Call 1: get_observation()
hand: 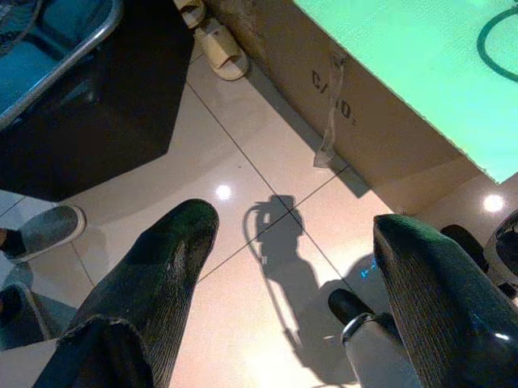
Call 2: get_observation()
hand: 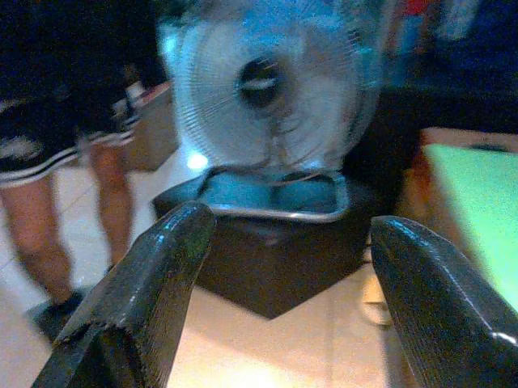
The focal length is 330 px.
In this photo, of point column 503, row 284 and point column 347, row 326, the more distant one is point column 347, row 326.
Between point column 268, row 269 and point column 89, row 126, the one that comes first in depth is point column 89, row 126.
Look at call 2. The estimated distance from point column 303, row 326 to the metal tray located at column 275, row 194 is 14.1 inches.
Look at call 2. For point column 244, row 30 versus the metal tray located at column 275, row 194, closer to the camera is point column 244, row 30.
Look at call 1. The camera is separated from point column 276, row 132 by 31.6 inches.
